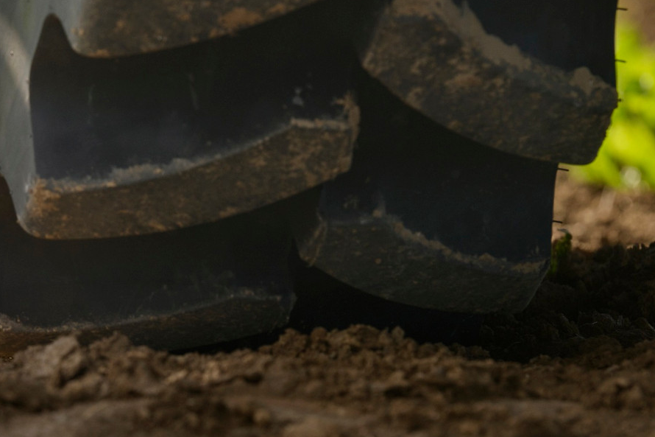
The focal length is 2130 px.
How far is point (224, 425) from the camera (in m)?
1.225
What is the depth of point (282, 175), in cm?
130.2
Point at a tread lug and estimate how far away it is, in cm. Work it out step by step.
Position in the image: (180, 133)
Edge pixels: (37, 158), (353, 99)
Size in the image = sqrt((353 - 37)**2 + (158 - 99)**2) = 321 px
True size ~ 19.8 cm
Depth = focal length * true size / size in the image = 2130 * 19.8 / 321 = 131.4 cm
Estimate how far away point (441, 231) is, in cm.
136.2
